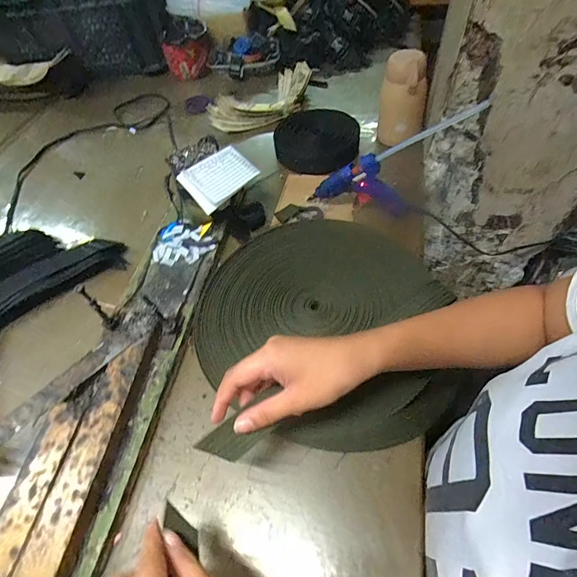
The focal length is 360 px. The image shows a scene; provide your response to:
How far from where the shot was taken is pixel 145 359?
1.333 ft

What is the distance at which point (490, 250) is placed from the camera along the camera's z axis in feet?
1.995

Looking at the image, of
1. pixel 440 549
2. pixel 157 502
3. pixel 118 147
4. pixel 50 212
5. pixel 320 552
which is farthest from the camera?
pixel 118 147

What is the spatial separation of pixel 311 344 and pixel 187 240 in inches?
11.80

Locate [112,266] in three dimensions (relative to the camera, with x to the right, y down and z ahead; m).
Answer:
(-0.259, -0.032, 0.531)

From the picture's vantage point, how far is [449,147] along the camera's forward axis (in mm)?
527

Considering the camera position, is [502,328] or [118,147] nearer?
[502,328]

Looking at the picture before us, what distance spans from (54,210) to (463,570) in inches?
29.71

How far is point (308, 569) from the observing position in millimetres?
311

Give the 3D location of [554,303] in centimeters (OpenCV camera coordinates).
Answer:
(24.2, 1.3, 32.8)

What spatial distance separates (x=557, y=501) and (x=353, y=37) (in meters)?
0.999

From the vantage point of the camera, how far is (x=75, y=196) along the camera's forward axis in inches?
26.94

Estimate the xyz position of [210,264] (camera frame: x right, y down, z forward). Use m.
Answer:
(-0.109, -0.034, 0.506)

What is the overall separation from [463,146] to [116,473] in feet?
1.878

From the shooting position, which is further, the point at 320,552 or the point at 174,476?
the point at 174,476

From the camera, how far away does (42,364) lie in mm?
449

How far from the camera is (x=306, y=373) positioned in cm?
28.1

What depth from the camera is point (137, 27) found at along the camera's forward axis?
2.755ft

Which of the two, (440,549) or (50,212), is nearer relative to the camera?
(440,549)

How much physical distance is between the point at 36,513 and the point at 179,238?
0.351m

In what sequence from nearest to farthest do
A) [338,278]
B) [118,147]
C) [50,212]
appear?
[338,278], [50,212], [118,147]

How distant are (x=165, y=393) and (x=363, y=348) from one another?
0.241 meters

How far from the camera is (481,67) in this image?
1.319 ft
